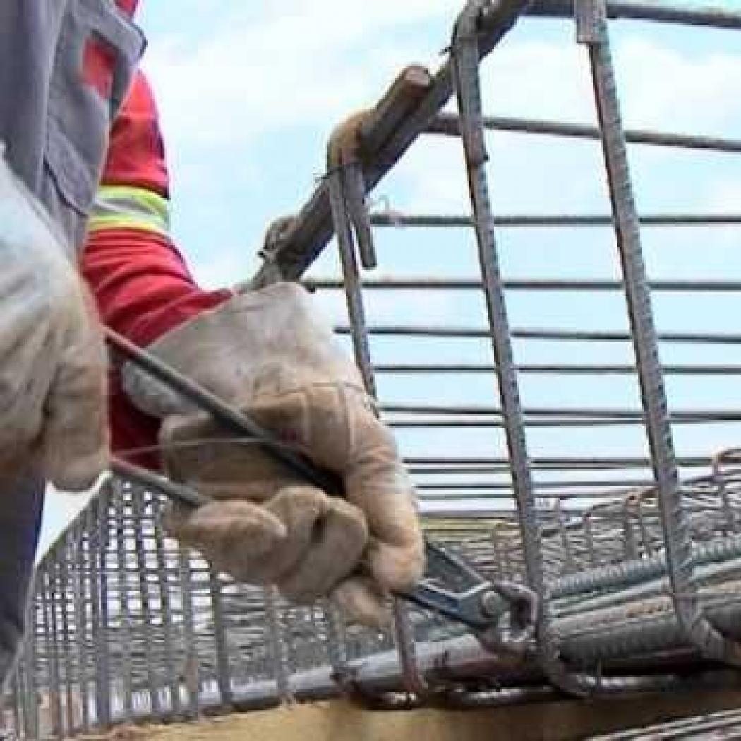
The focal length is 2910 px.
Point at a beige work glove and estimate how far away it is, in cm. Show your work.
Pixel: (257, 488)
Edge pixels: (207, 313), (378, 622)
Size in the image = sqrt((378 - 207)^2 + (622 - 313)^2) = 353 px
Actual size ≈ 17.6 cm
Depth = focal length * actual size / size in the image = 2910 * 17.6 / 353 = 145.1 cm
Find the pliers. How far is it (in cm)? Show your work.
Pixel: (432, 592)
Edge pixels: (115, 464), (533, 624)
Size in the image = sqrt((533 - 115)^2 + (624 - 464)^2) = 448 px
Actual size ≈ 25.9 cm
Depth = focal length * actual size / size in the image = 2910 * 25.9 / 448 = 168.2 cm
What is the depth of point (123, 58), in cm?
145.3
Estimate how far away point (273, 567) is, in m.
1.41
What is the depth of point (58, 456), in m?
1.24
